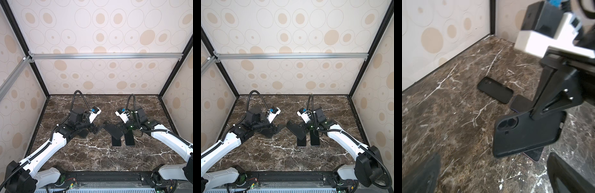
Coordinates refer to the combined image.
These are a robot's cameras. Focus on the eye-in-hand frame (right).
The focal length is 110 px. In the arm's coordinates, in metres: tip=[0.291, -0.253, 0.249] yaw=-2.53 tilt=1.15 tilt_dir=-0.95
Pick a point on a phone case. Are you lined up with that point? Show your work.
Phone case: at (524, 135)
Where the gripper would land if it went straight down: (494, 180)
Error right in the image ~ 0.056 m
Error up in the image ~ 0.051 m
Image right, in the arm's axes = (cos(yaw), sin(yaw)) = (cos(-2.53), sin(-2.53)) = (-0.819, -0.574)
Image up, in the arm's axes = (-sin(yaw), cos(yaw)) = (0.574, -0.819)
Move = error right * image right + error up * image up = 0.056 * (-0.819, -0.574) + 0.051 * (0.574, -0.819) = (-0.017, -0.074) m
New position = tip + move = (0.291, -0.253) + (-0.017, -0.074) = (0.274, -0.327) m
Length of the move = sqrt((-0.017)**2 + (-0.074)**2) = 0.076 m
Lined up (within 0.02 m)? 0.076 >= 0.02, so no
